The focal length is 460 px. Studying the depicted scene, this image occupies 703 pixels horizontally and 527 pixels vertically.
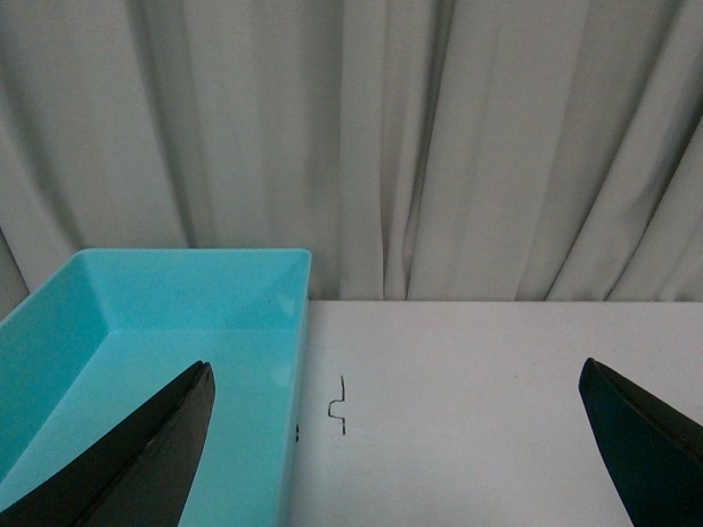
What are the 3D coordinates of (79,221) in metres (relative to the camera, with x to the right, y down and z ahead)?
(-0.302, -0.047, 0.499)

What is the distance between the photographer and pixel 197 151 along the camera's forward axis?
18.20 inches

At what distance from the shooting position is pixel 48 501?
0.061 metres

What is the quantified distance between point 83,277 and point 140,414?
1.468 ft

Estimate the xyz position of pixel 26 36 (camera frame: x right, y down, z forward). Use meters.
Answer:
(-0.287, -0.201, 0.400)

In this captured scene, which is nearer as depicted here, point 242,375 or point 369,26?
point 369,26

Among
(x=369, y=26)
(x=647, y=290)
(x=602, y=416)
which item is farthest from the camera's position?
(x=647, y=290)

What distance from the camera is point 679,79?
16.19 inches

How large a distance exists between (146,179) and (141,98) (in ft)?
0.264

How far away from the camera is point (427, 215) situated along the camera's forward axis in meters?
0.491

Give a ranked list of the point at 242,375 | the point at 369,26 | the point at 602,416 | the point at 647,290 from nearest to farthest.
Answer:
the point at 602,416 → the point at 369,26 → the point at 242,375 → the point at 647,290

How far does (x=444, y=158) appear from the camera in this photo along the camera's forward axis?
452 mm

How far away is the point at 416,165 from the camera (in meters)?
0.471

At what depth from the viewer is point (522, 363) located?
478 millimetres

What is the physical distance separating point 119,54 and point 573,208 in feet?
1.575

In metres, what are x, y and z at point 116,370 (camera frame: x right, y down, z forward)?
(-0.237, 0.108, 0.453)

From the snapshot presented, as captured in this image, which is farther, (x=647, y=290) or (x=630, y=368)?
(x=647, y=290)

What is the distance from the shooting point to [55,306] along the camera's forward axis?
0.417 metres

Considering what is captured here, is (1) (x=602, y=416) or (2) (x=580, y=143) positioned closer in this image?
(1) (x=602, y=416)

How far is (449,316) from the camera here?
1.780 ft

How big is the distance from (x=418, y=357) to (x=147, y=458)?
16.84 inches

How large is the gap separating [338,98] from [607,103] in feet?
0.866

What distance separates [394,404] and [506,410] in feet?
0.344
